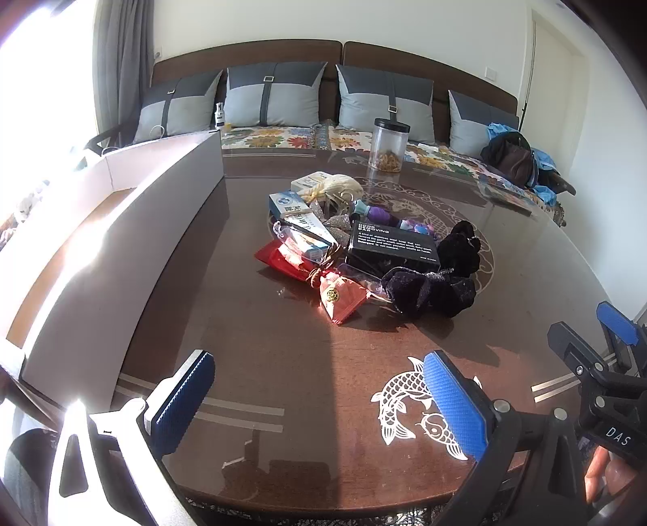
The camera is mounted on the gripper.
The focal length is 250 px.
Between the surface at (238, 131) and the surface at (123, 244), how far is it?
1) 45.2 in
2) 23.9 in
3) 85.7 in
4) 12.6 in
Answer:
1
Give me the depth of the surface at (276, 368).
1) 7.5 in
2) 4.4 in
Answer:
1
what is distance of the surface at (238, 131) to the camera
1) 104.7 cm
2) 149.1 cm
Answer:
1
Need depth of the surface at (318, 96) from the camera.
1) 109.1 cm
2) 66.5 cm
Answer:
1
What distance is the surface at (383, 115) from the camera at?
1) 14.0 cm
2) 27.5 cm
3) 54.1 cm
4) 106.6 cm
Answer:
4
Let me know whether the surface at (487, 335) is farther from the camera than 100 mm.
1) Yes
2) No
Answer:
1
